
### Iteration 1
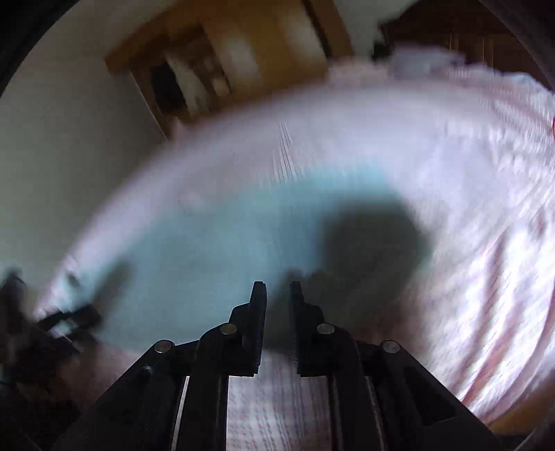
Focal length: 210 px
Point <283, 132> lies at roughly 14.6 inches from the camera.
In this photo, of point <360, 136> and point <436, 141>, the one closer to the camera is point <436, 141>.
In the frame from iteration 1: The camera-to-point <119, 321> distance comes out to 5.8 inches.

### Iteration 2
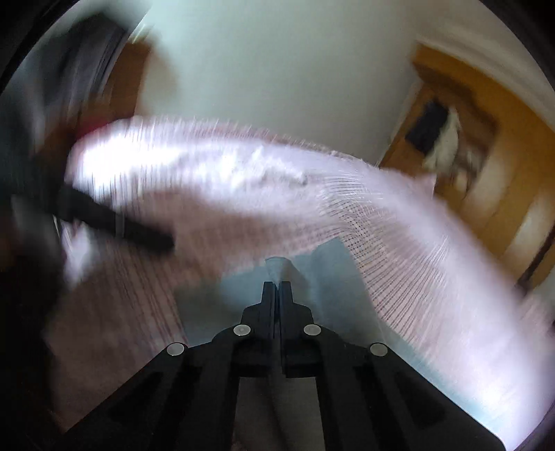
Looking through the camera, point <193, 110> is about 46.7 inches away.
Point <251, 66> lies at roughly 45.0 inches from the camera.

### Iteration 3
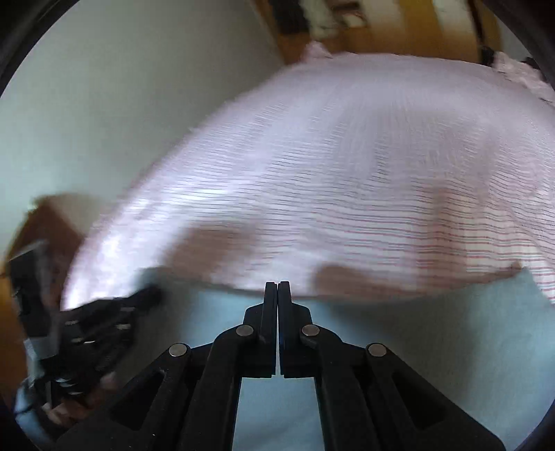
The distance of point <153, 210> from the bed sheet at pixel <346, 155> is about 10.8 inches.
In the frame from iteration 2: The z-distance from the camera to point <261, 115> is 58.7 inches.
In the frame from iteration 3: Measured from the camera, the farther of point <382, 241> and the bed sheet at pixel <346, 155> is the bed sheet at pixel <346, 155>.
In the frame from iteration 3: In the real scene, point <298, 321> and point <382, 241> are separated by 2.9 inches, point to point.
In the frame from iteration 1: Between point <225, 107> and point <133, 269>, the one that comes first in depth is point <133, 269>.
